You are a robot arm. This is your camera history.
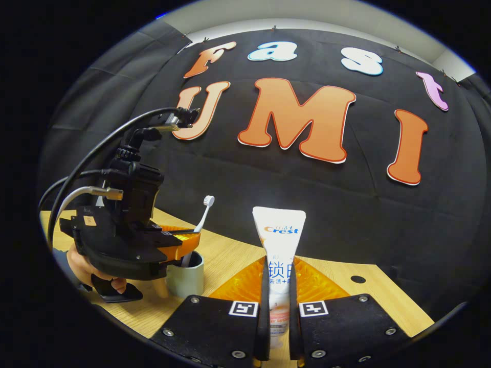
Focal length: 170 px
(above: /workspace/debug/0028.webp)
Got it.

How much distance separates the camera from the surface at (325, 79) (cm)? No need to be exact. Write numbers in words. thirty-eight centimetres
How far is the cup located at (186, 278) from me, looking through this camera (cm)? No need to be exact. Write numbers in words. nineteen centimetres
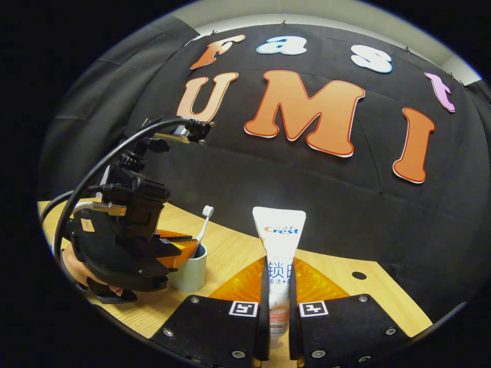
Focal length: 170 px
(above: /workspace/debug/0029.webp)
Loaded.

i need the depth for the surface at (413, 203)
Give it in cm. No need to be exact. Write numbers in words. twenty-nine centimetres
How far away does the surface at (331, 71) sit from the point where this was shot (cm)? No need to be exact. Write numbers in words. thirty-six centimetres
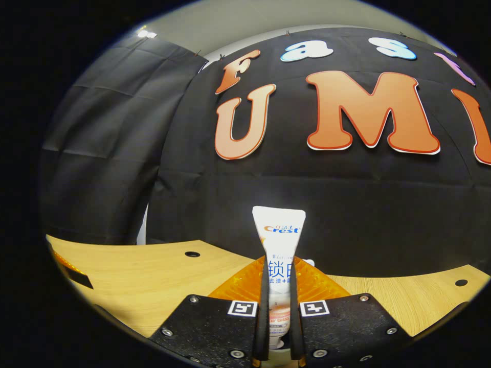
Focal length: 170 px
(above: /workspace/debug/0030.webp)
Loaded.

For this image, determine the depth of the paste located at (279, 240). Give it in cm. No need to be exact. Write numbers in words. thirteen centimetres
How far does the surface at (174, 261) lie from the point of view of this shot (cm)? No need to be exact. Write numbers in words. thirty-eight centimetres
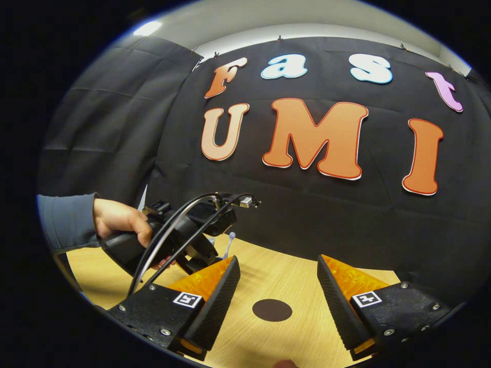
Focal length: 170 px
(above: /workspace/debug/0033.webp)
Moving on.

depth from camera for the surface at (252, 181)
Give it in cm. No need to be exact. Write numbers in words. sixty-one centimetres
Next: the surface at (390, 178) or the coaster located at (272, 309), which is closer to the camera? the coaster located at (272, 309)
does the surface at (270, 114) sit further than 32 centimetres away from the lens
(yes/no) yes
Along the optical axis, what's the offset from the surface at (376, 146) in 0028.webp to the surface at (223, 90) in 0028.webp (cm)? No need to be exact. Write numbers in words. nineteen centimetres
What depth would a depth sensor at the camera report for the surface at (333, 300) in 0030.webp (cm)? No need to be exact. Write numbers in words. five centimetres
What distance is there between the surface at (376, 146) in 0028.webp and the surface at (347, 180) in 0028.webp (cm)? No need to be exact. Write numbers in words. fifteen centimetres
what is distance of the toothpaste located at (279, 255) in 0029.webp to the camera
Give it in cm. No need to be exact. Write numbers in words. twelve centimetres
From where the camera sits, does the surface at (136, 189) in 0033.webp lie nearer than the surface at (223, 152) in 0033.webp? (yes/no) no
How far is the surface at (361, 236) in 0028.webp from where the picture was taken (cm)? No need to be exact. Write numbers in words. thirty-eight centimetres
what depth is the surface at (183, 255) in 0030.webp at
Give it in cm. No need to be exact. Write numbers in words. forty-three centimetres
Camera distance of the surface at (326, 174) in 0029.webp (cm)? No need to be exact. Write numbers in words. forty-one centimetres
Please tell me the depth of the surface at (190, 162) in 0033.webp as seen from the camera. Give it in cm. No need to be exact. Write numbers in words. eighty-two centimetres
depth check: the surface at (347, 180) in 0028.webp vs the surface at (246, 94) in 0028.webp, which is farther the surface at (246, 94) in 0028.webp
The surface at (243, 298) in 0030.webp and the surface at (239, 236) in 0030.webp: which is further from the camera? the surface at (239, 236) in 0030.webp
